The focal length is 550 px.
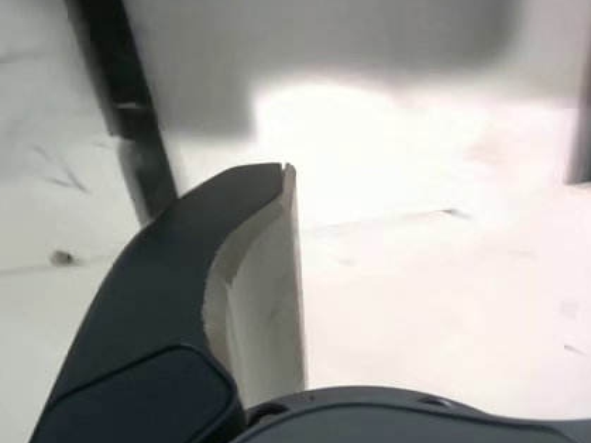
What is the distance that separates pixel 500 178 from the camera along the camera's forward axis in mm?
246

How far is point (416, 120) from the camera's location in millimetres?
227

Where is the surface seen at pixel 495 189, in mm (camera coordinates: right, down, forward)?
(90, -14, 249)

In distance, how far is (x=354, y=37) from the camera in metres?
0.207

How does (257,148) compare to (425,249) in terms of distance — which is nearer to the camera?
(257,148)

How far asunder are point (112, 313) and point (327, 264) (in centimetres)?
18.8

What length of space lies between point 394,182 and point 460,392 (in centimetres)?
15.4

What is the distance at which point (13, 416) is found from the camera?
12.01 inches

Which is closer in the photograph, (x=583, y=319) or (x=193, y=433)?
(x=193, y=433)

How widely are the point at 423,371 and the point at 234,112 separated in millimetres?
186

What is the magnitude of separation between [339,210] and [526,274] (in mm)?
106

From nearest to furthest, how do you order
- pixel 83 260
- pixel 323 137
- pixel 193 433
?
pixel 193 433 < pixel 323 137 < pixel 83 260

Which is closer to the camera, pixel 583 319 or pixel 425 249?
pixel 425 249

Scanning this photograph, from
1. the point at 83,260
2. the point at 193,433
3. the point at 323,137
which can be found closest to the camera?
the point at 193,433

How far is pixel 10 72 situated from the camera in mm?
203

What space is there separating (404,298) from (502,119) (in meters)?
0.101

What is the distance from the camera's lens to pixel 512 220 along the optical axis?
25.9cm

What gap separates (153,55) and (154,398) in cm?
16.4

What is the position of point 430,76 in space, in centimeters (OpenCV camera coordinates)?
(5.3, -5.7, 21.8)

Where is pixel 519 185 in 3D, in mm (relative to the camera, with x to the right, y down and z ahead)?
(101, -16, 249)

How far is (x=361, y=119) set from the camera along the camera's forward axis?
8.86 inches

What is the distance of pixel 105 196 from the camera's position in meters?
0.234

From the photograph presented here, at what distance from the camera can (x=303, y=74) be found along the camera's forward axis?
0.213 m
